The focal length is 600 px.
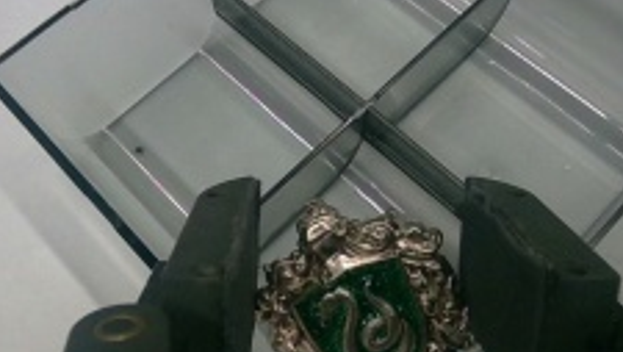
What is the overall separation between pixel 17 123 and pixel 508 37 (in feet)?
0.486

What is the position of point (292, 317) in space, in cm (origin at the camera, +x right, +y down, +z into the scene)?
(-0.3, 2.1, 9.1)

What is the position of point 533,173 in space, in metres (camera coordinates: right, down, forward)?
(0.059, -0.001, 0.161)

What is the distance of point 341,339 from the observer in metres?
0.088

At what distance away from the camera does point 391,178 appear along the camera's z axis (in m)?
0.159

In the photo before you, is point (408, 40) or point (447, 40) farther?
point (408, 40)

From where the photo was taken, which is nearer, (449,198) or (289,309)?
(289,309)

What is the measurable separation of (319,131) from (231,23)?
43 millimetres

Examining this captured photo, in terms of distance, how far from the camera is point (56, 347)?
15.2 centimetres

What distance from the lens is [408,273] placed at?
91mm

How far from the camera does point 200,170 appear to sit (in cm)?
16.8

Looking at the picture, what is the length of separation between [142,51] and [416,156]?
81mm

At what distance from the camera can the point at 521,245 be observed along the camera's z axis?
3.05 inches

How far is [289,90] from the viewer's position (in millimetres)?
175

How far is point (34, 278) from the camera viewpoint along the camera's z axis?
0.525 feet

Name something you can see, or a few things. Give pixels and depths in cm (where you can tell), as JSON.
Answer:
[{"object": "metal crest badge", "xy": [361, 311], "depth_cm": 8.9}, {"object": "smoky clear organizer box", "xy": [134, 123]}]

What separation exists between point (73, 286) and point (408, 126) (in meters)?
0.101

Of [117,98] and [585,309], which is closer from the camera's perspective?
[585,309]
